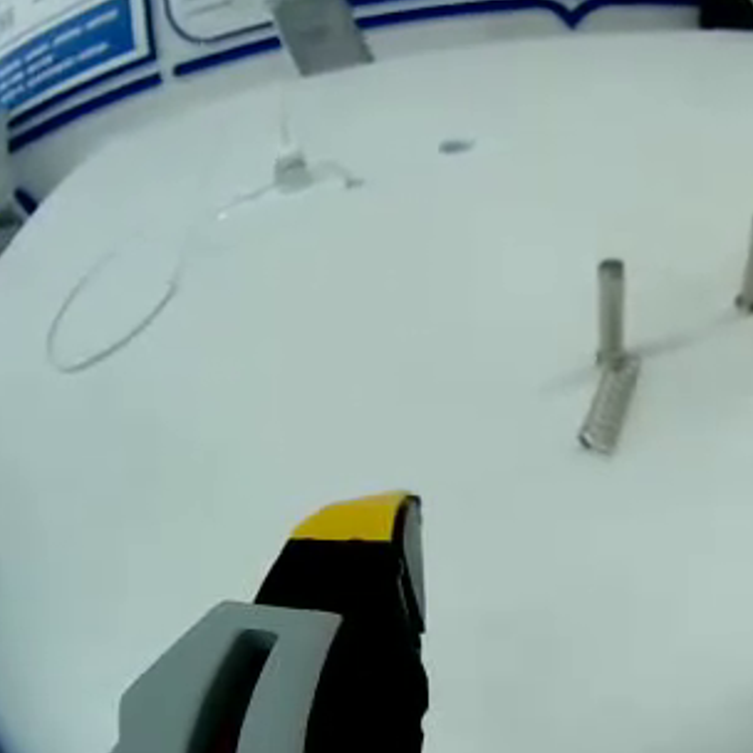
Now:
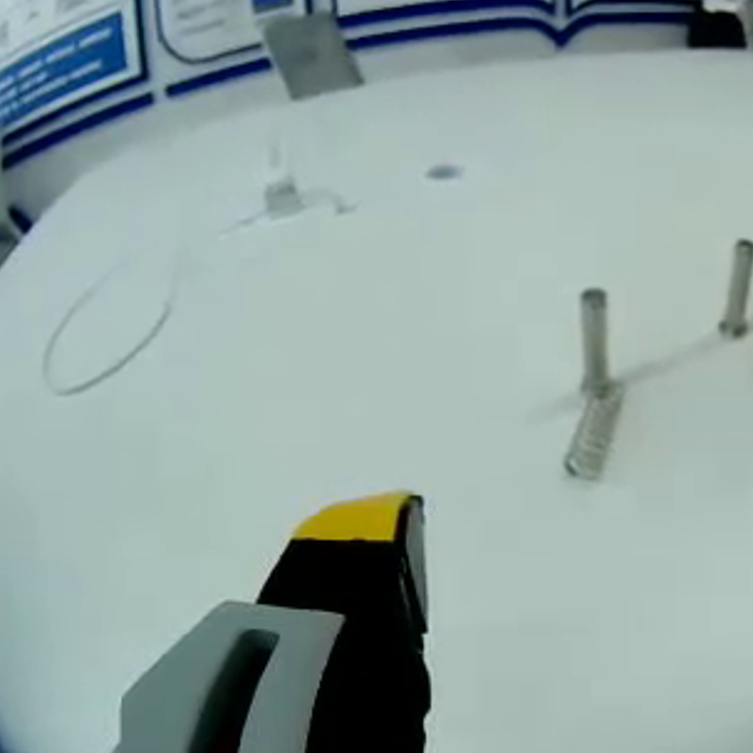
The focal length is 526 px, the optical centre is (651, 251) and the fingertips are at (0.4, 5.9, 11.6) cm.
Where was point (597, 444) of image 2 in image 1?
[612, 417]
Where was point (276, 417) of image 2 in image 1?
[281, 396]
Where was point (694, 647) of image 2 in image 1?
[703, 630]
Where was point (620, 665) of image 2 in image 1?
[628, 647]
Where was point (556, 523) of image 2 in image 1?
[565, 500]
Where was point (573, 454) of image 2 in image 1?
[588, 427]
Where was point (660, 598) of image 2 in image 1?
[671, 577]
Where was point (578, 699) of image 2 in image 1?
[584, 683]
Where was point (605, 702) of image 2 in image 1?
[612, 685]
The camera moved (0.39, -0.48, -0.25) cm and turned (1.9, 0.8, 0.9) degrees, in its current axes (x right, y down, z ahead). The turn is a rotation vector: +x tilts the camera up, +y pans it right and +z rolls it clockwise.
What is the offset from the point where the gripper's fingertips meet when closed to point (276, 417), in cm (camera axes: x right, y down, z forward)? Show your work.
Match in image 1: (281, 396)
Lens distortion: too large to triangulate
Depth by eye ≈ 21.7 cm
Right of the camera ≈ -19.9 cm
Down from the camera ≈ 8.8 cm
Offset = (right, down, depth) - fingertips = (-19.9, 8.8, 21.7) - (0.4, 5.9, 11.6) = (-20.3, 2.9, 10.1) cm
Between the fingers? no
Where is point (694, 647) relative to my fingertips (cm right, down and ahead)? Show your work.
Match in image 1: (703, 630)
Lens distortion: too large to triangulate
Depth by eye ≈ 14.6 cm
Right of the camera ≈ 1.5 cm
Down from the camera ≈ 14.0 cm
Offset = (right, down, depth) - fingertips = (1.5, 14.0, 14.6) - (0.4, 5.9, 11.6) = (1.1, 8.1, 3.0) cm
Between the fingers? no
